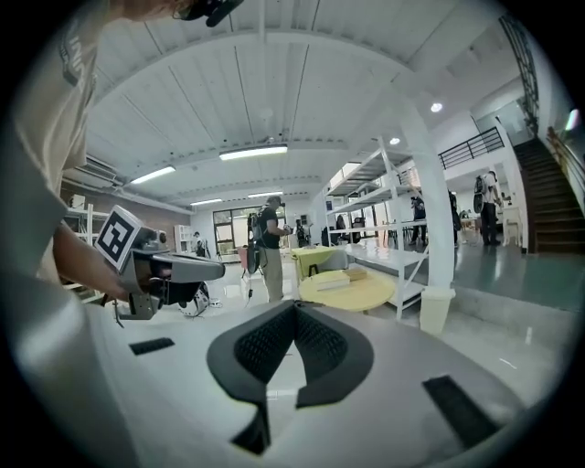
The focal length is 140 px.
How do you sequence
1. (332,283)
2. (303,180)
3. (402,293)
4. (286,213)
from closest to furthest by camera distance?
(332,283)
(402,293)
(303,180)
(286,213)

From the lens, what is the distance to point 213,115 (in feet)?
4.93

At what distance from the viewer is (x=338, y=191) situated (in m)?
2.81

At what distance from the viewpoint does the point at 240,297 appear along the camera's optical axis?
2.33m

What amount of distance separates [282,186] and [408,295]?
179.23 inches

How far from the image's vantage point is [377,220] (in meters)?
7.05

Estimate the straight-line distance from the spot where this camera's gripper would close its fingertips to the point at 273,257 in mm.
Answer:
1874

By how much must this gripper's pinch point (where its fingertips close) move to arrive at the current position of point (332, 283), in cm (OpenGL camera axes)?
(24.5, -27.9, -68.3)

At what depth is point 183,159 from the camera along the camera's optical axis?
2.23 meters

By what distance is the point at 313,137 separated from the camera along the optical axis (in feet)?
7.93

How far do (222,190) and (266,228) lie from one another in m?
3.26

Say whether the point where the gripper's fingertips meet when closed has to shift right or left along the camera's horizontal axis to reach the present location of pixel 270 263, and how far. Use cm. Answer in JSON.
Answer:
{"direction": "left", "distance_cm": 32.2}

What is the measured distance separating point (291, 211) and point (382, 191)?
428.2cm

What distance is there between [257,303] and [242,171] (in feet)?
10.59

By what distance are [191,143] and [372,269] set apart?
4224 millimetres

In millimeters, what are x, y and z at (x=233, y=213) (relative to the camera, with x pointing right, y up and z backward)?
(-2268, 612, -4977)

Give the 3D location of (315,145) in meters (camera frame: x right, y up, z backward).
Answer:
(0.457, 1.694, -2.515)

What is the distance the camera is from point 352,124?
2.05 metres

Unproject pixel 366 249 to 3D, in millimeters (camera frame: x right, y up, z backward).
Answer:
(1303, -367, -2279)

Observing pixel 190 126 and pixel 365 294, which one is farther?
pixel 190 126

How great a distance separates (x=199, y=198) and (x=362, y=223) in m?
5.62

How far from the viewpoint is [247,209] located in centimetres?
505.6

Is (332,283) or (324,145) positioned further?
(324,145)

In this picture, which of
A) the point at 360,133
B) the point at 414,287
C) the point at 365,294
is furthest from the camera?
the point at 360,133

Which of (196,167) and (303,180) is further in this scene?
(303,180)

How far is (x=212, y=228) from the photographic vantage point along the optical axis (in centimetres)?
494.1

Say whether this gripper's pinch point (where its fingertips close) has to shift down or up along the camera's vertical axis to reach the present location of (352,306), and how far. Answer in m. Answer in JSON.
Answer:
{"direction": "down", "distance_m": 0.301}
